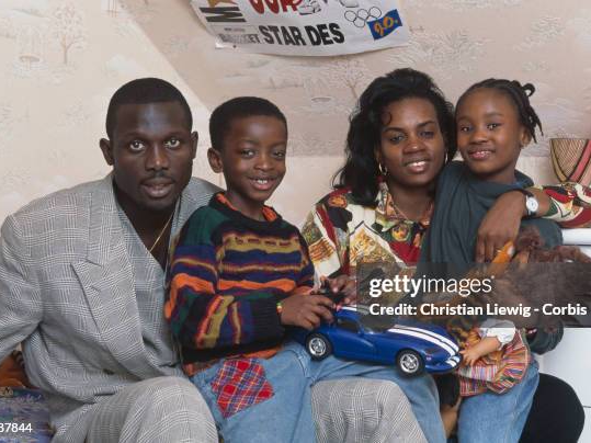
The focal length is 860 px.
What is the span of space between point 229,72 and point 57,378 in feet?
4.13

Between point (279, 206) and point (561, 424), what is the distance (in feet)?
4.42

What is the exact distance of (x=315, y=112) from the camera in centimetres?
249

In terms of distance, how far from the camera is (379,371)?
1.41 m

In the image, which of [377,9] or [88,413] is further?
[377,9]

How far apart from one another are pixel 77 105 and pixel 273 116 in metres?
1.21

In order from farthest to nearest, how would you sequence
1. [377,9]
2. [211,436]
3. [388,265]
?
[377,9]
[388,265]
[211,436]

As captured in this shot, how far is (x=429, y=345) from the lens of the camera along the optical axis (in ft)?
4.43

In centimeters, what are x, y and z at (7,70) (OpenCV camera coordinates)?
(-81, -43, 244)

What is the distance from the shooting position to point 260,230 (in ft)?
4.76

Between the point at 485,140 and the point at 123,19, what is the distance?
1.33 m

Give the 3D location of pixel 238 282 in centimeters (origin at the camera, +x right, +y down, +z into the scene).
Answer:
(-9, 10, 141)

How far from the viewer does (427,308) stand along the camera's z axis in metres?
1.41

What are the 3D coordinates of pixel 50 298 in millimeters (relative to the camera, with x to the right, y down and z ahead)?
(-389, 123, 1377)

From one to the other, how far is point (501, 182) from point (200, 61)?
1.14m

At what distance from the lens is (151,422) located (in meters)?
1.19

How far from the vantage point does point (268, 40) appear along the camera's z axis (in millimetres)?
2305

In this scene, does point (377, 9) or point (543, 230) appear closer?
point (543, 230)

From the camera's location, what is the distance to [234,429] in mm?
1312

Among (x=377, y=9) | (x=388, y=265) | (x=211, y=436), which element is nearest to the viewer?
(x=211, y=436)

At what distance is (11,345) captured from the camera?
4.66ft

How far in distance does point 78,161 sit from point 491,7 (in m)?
1.26

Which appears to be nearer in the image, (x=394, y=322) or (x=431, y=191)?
(x=394, y=322)
